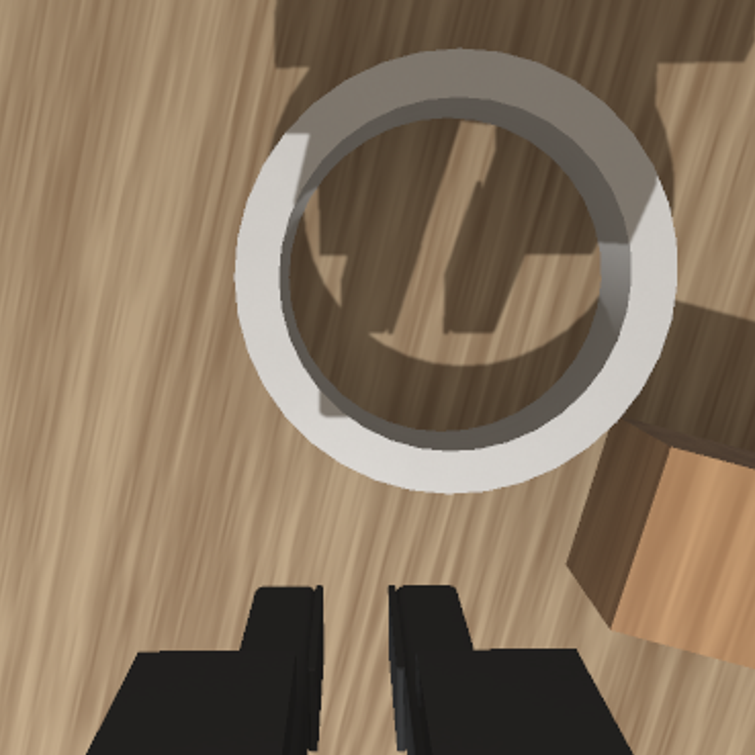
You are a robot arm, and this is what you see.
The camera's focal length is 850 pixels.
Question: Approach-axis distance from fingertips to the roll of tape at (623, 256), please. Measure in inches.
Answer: 2 in.

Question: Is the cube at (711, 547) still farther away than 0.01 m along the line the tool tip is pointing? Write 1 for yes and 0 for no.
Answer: 1

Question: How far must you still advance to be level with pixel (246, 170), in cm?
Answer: 8 cm.

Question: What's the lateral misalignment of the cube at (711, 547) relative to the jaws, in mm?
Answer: 72 mm to the right.

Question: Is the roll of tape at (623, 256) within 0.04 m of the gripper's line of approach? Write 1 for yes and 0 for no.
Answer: 0

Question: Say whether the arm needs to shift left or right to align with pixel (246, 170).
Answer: Left.

